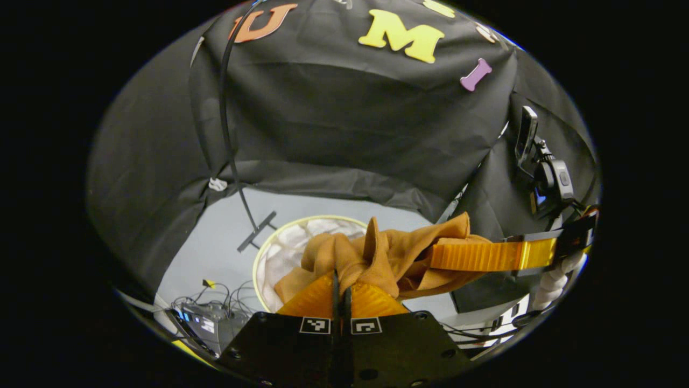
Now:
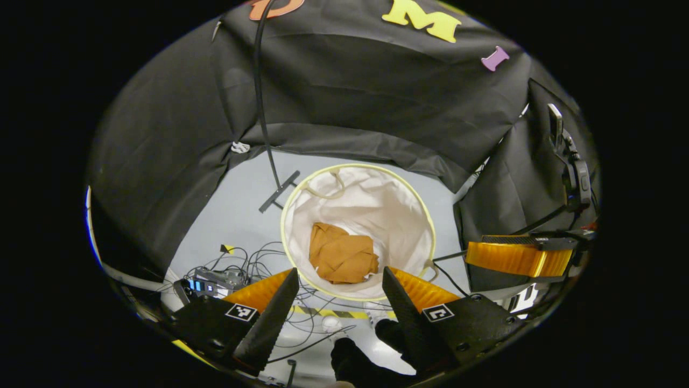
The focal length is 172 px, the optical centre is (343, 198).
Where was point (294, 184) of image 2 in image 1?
[270, 225]
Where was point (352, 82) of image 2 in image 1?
[325, 118]
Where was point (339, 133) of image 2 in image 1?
[314, 171]
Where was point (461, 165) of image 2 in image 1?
[439, 195]
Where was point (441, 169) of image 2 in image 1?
[418, 202]
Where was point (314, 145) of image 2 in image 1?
[289, 183]
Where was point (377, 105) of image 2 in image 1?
[351, 141]
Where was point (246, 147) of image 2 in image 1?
[223, 185]
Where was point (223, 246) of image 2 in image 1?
[204, 280]
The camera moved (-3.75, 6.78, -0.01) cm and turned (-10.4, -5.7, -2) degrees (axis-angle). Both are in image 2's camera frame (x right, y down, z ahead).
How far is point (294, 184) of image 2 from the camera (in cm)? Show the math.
In image 1: (270, 225)
Lens distortion: small
With the camera's turn undone = (270, 225) rotated by (10.4, 5.7, 2) degrees = (290, 191)
Shift in y = 191 − 184 = 7 px, too small to triangulate
Depth ≈ 87.5 cm
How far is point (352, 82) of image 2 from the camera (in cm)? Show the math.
In image 1: (325, 118)
Lens distortion: too large to triangulate
Depth ≈ 60.4 cm
